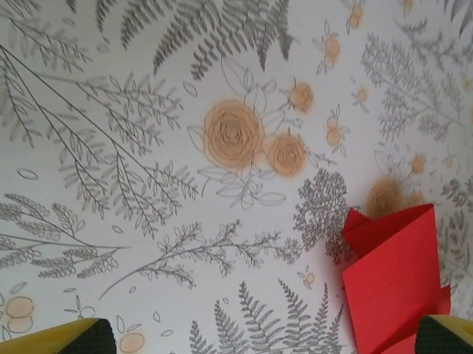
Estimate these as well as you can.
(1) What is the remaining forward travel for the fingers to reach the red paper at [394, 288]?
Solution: ~5.8 inches
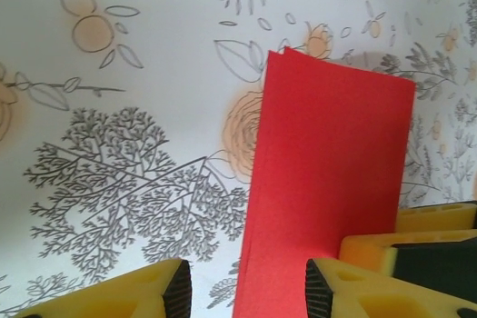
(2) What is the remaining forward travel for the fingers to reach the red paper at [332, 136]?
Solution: ~3.6 inches
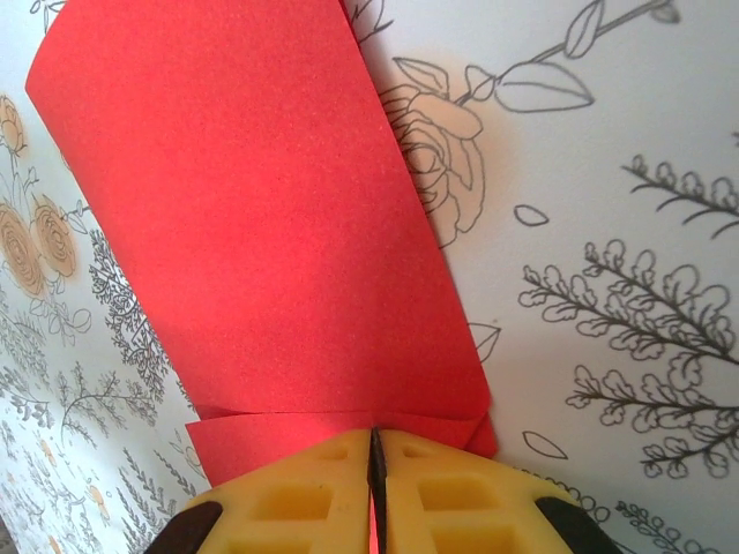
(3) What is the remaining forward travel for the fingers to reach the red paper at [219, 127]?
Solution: ~1.0 inches
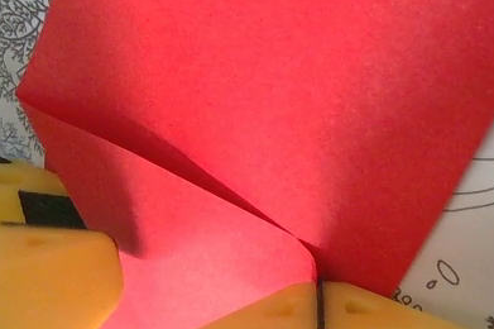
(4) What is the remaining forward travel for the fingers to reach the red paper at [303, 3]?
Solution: ~0.3 inches
